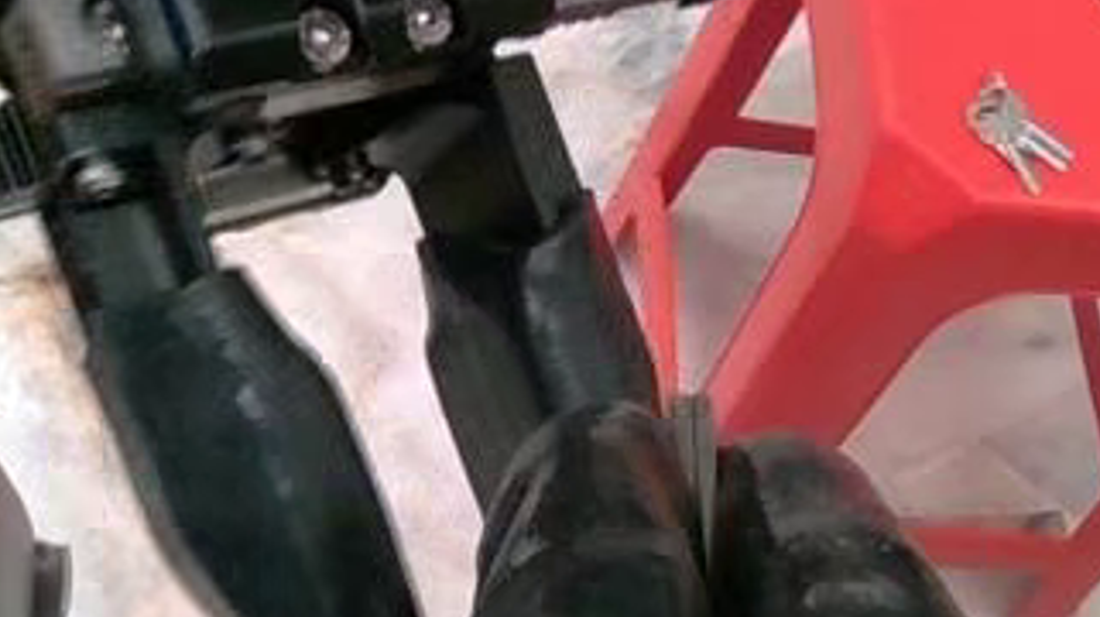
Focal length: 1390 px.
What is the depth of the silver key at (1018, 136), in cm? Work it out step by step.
True size ≈ 4.3 cm
Edge pixels: (978, 94), (1047, 166)
Apparent size = sqrt((1047 - 978)^2 + (166 - 94)^2) = 100 px
Depth = focal length * true size / apparent size = 1390 * 4.3 / 100 = 59.8 cm
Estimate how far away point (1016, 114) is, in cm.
58.3
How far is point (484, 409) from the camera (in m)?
0.165
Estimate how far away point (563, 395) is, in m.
0.159
